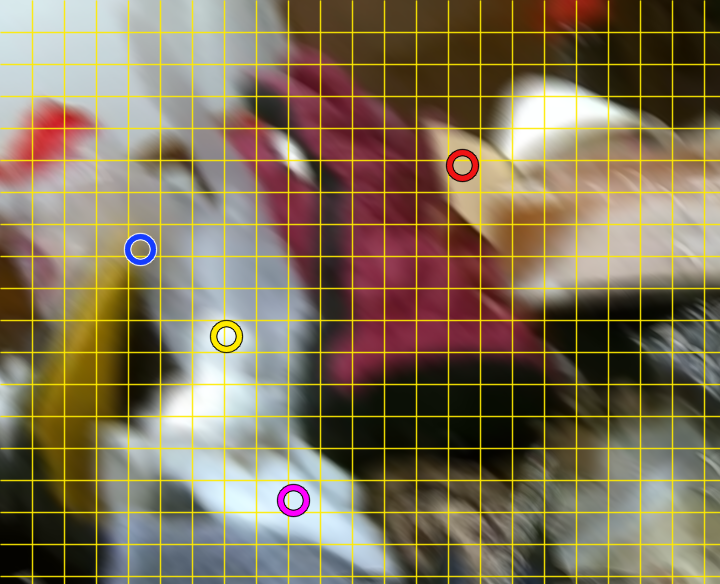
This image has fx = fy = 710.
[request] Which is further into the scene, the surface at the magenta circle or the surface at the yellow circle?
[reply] The surface at the yellow circle.
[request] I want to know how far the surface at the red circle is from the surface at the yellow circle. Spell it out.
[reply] Fourteen centimetres.
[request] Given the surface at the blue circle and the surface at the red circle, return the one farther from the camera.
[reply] The surface at the red circle.
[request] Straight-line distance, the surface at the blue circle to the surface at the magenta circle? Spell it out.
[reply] Nine centimetres.
